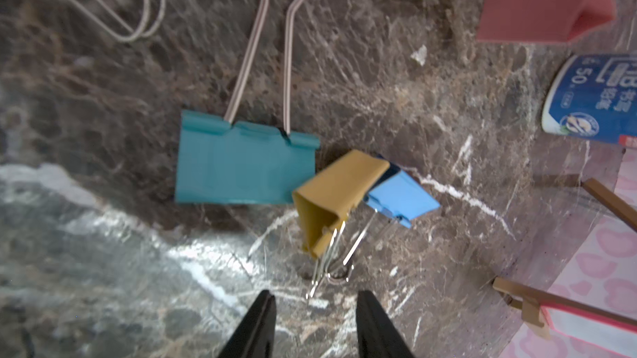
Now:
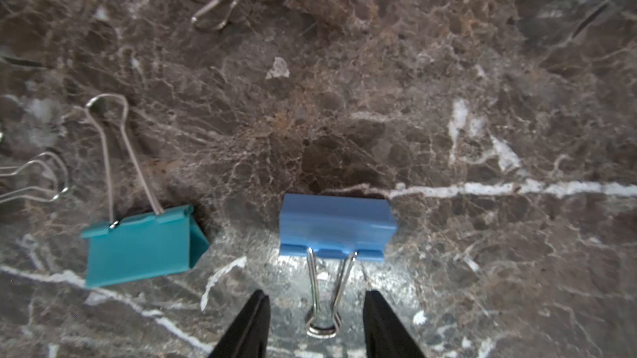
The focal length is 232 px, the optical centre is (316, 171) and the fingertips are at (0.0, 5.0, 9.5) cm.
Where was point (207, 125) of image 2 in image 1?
[356, 65]
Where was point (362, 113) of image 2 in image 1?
[438, 118]
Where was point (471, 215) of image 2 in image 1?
[443, 206]
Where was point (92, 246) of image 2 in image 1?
[185, 142]
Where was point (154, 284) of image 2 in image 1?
[206, 217]
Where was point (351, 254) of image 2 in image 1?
[394, 218]
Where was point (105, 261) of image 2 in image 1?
[196, 165]
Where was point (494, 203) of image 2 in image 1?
[453, 202]
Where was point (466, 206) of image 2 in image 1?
[444, 200]
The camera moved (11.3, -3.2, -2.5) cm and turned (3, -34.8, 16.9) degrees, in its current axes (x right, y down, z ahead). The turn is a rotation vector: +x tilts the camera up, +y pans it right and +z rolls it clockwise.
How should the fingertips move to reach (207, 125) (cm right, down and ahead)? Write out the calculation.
Same point in image 1: (356, 65)
Lens distortion: small
Corrected for the turn = (356, 65) rotated by (-3, 34.8, -16.9) degrees = (489, 16)
Disparity in x = 489 - 207 = 282 px
Pixels from centre = 489 - 316 = 173 px
Depth = (focal length * move right - pixels from centre * move ahead) / disparity = (232 * 11.3 - 173 * (-2.5)) / 282 = (2621.6 - (-432.5)) / 282 = 3054.1 / 282 = 10.8 cm
Right of the camera ≈ -5.0 cm
Down from the camera ≈ -2.0 cm
From the fingertips = (right, down, depth) - fingertips = (-5.0, -2.0, 10.8) - (0.0, 5.0, 9.5) = (-5.0, -7.0, 1.3) cm
Between the fingers? no
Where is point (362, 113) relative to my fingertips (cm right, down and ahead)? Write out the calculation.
Same point in image 1: (438, 118)
Lens distortion: small
Corrected for the turn = (438, 118) rotated by (-3, 34.8, -16.9) degrees = (697, 2)
Disparity in x = 697 - 362 = 335 px
Pixels from centre = 697 - 316 = 381 px
Depth = (focal length * move right - pixels from centre * move ahead) / disparity = (232 * 11.3 - 381 * (-2.5)) / 335 = (2621.6 - (-952.5)) / 335 = 3574.1 / 335 = 10.7 cm
Right of the camera ≈ 2.1 cm
Down from the camera ≈ -2.5 cm
From the fingertips = (right, down, depth) - fingertips = (2.1, -2.5, 10.7) - (0.0, 5.0, 9.5) = (2.1, -7.5, 1.2) cm
Between the fingers? no
